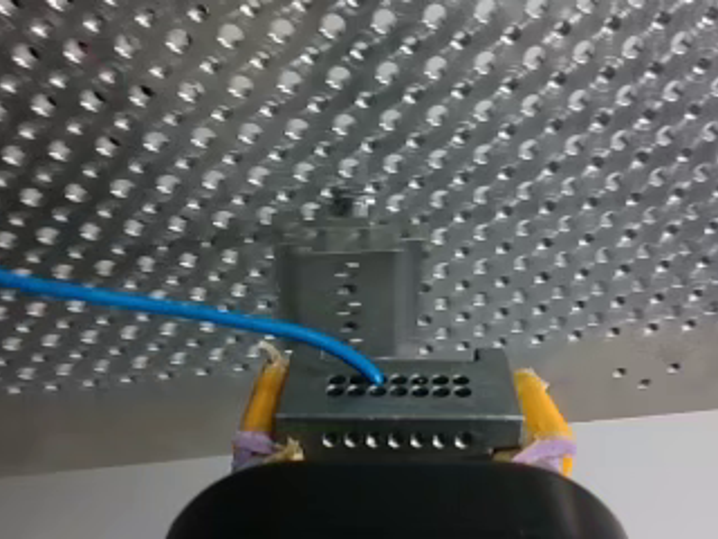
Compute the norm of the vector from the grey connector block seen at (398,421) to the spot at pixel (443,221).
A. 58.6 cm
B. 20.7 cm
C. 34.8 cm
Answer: B
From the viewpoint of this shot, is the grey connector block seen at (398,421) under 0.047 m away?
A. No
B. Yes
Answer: A
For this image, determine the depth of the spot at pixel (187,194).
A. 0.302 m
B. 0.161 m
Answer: A
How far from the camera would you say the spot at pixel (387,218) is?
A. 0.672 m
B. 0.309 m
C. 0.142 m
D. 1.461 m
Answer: B
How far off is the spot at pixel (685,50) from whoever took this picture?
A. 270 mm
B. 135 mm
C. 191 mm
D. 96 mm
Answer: A
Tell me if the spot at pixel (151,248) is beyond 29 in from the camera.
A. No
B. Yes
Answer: A
